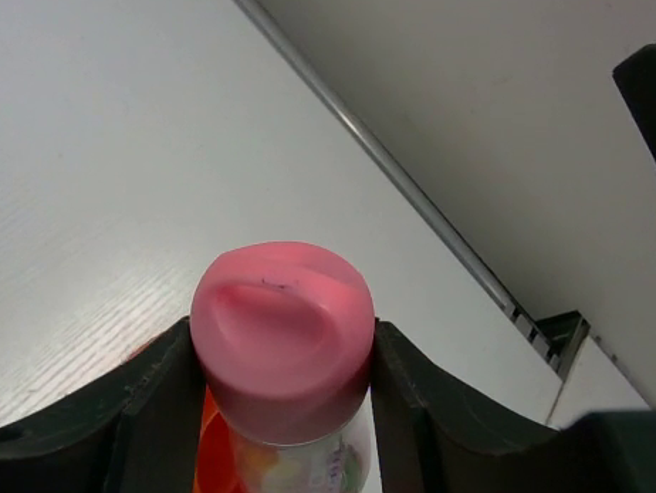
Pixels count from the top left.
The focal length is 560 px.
Question: The pink-capped grey tube at 280,327 is how far from the camera, in metres?
Answer: 0.125 m

Question: Is the spot at pixel 57,361 farther from the camera than the spot at pixel 492,280, or is it the other way around?
Answer: the spot at pixel 492,280

Question: Give the depth of the spot at pixel 141,409 relative to the camera. (Unit: metres)
Answer: 0.087 m

Question: Can you tell me whether the spot at pixel 66,137 or the spot at pixel 587,226 is closer to the camera?
Answer: the spot at pixel 66,137

